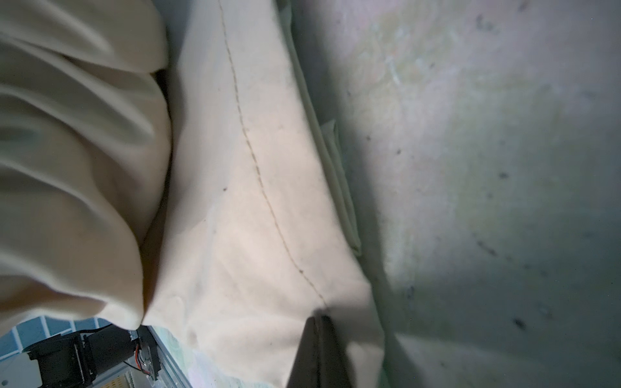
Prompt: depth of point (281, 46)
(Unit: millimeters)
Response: 71 millimetres

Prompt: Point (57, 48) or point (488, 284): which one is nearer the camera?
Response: Point (488, 284)

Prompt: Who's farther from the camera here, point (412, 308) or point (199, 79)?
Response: Point (199, 79)

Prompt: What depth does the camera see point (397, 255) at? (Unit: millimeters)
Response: 72 millimetres

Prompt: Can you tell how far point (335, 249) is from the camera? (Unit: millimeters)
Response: 78 millimetres

